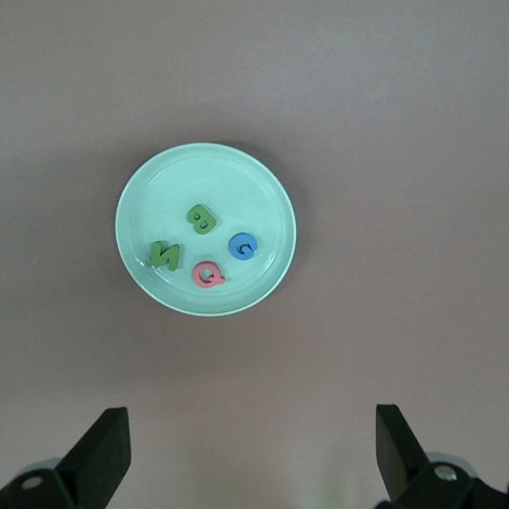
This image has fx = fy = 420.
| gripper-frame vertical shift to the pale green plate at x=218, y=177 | up by 4.6 inches |
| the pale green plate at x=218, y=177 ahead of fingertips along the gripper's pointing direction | 12.3 inches |
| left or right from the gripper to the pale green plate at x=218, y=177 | left |
